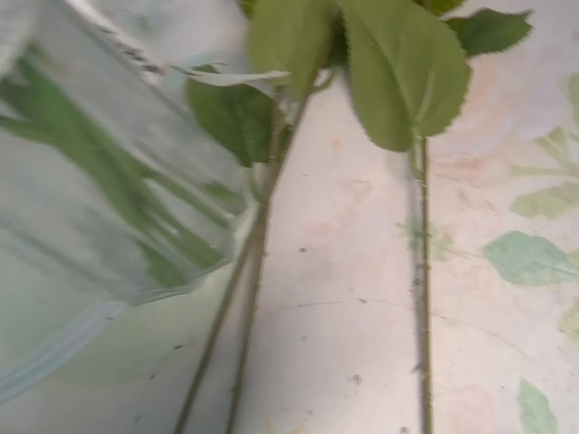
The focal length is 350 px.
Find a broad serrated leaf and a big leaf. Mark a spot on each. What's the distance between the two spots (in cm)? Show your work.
Broad serrated leaf: pixel (409, 69), depth: about 18.6 cm
Big leaf: pixel (295, 6), depth: about 17.4 cm
Difference across the image: about 6.4 cm
Depth difference = 18.6 - 17.4 = 1.2 cm
Total distance = sqrt(difference across the image^2 + depth difference^2) = sqrt(6.4^2 + 1.2^2) = 6.5 cm
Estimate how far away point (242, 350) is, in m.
0.202
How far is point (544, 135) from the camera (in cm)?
22.0
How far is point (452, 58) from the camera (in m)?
0.183
